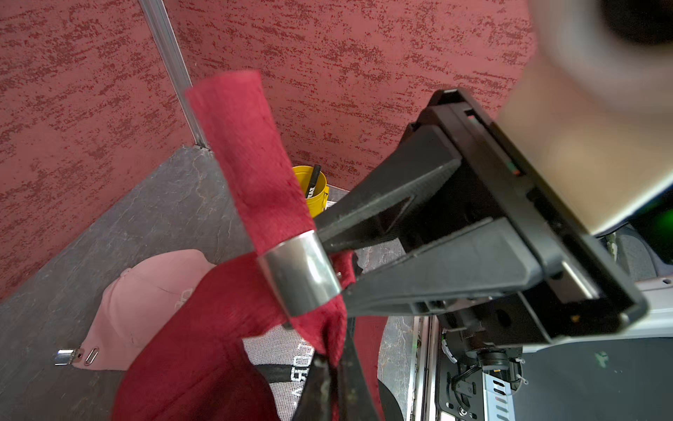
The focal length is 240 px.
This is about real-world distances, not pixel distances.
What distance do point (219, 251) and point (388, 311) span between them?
483 millimetres

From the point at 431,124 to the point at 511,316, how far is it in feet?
0.265

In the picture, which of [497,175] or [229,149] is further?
[497,175]

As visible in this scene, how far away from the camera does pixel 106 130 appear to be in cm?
49.1

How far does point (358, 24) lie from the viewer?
416mm

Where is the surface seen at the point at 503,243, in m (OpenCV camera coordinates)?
(0.055, 0.010, 0.076)

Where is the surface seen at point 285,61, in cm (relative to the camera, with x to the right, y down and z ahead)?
(-10.2, -29.4, 50.3)

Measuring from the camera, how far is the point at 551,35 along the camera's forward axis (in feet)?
0.191

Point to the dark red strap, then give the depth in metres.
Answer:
(247, 158), 0.063 metres

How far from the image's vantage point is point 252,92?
0.062 m

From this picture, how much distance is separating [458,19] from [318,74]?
263 mm

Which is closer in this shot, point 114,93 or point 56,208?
point 56,208

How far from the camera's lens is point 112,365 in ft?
1.189

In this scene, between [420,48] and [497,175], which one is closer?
[497,175]

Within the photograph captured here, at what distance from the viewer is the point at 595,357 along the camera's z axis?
0.427 meters

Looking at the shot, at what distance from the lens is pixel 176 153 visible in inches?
26.36

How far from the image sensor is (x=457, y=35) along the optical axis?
38.2cm

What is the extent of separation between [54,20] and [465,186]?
25.36 inches

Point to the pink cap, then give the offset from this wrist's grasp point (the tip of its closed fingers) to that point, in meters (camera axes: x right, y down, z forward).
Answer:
(65, 356), offset (-0.415, 0.164, 0.269)
